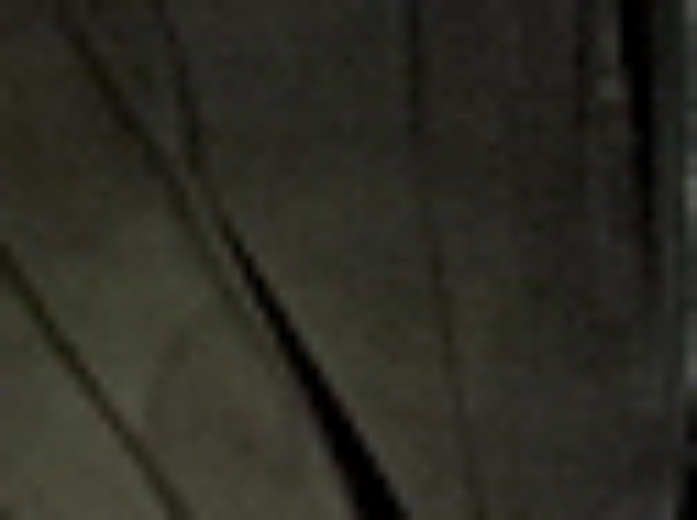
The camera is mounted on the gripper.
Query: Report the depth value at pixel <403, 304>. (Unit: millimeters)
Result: 137
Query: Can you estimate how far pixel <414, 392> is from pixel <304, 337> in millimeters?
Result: 16
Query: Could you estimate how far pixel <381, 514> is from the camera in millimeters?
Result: 129
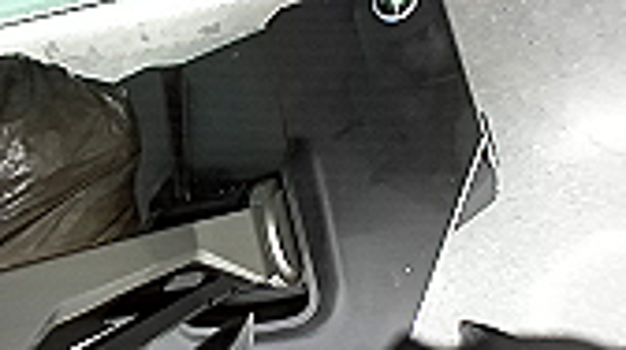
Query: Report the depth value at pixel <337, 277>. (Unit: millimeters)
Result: 387
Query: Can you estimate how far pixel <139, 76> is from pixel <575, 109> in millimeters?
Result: 747
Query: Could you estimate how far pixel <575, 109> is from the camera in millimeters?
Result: 595
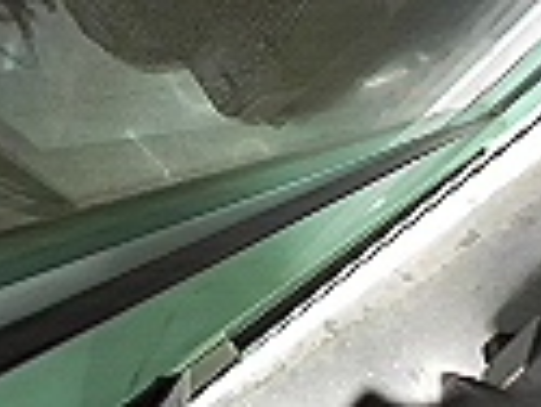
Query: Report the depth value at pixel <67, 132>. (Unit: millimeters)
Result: 168
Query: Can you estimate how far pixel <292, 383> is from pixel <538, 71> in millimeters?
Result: 1149
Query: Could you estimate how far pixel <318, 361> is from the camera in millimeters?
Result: 1262
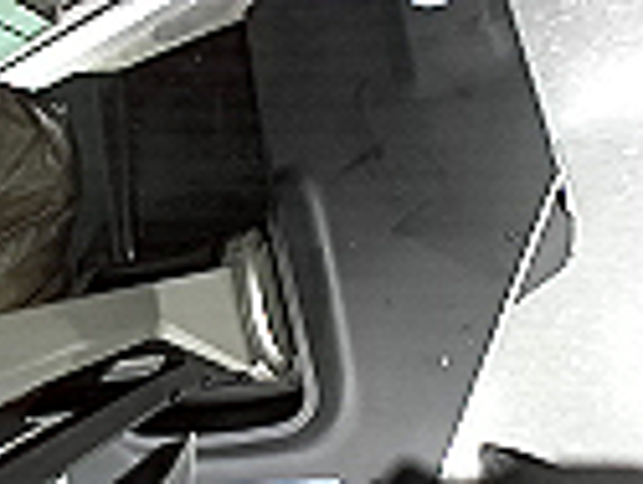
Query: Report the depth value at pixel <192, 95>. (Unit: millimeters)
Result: 453
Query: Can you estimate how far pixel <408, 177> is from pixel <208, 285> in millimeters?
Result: 191
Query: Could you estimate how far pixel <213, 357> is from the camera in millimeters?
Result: 303
